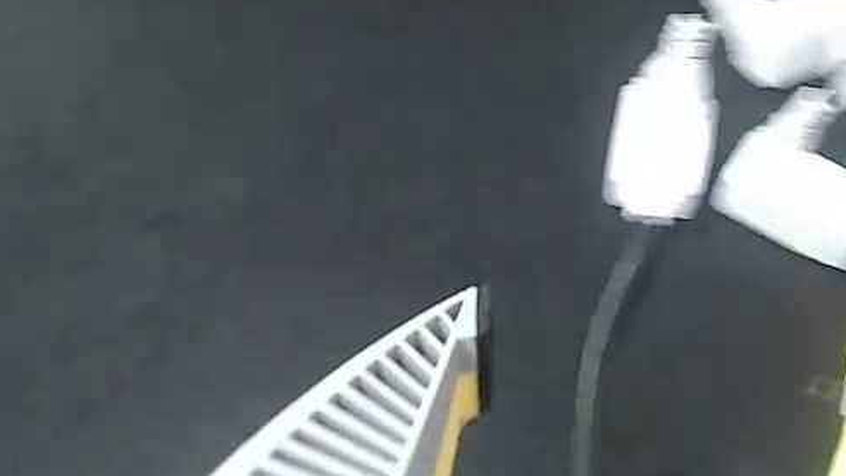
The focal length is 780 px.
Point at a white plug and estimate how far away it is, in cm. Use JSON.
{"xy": [667, 109], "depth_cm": 27.4}
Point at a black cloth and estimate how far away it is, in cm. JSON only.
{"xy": [311, 75], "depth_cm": 30.3}
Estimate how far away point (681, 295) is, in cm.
25.7
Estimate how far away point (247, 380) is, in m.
0.233
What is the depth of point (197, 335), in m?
0.241
